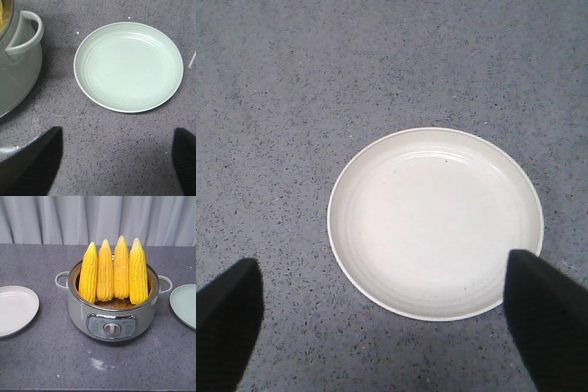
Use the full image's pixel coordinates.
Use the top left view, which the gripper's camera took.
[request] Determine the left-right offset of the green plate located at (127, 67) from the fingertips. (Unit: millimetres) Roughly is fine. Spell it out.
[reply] Right nineteen millimetres.
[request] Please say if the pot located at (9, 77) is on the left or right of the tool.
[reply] Left.
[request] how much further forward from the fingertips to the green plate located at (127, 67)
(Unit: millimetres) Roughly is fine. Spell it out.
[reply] Two hundred eighty-two millimetres.
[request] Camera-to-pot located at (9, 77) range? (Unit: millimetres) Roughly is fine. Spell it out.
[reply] Two hundred eighty-nine millimetres.
